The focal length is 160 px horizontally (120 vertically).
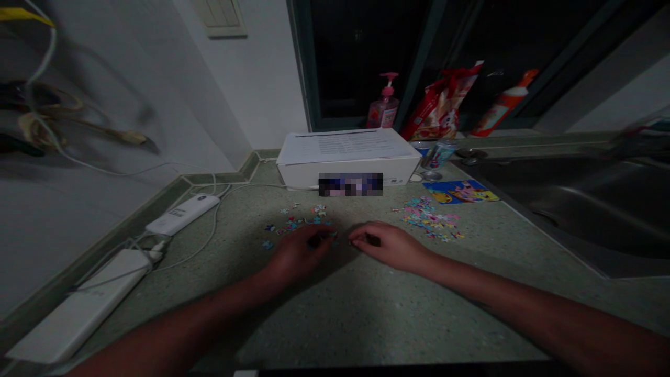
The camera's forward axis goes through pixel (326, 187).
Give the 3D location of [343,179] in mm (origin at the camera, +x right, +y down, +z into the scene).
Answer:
(45, -29, 423)

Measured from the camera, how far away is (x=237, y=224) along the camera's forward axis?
38.7cm

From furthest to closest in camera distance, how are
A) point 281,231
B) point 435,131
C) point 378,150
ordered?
point 435,131 → point 378,150 → point 281,231

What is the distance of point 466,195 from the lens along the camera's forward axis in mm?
422

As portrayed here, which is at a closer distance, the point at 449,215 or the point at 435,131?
the point at 449,215

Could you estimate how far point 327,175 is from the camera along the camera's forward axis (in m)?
0.415

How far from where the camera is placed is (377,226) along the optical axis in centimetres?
28.5

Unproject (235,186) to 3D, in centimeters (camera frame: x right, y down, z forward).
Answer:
(-28.6, -0.6, 50.8)

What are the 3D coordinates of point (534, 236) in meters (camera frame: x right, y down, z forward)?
(0.419, 0.130, 0.324)

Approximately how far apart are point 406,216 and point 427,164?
280 millimetres

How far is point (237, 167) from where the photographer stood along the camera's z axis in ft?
1.638

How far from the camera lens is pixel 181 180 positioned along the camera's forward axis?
0.491 m

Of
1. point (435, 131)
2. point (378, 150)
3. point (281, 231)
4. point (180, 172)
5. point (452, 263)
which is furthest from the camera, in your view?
point (435, 131)

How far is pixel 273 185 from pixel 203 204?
0.189 m

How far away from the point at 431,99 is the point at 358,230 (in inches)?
22.80

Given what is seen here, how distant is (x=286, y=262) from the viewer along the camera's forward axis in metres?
0.235

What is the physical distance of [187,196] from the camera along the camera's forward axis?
48.2 cm

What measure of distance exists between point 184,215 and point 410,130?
76.9cm

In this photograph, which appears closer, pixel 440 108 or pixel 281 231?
pixel 281 231

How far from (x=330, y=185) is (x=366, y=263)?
23.6 cm

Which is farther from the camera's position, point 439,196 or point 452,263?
point 439,196

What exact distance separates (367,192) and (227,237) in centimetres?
35.9

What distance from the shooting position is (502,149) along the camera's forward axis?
0.585 metres
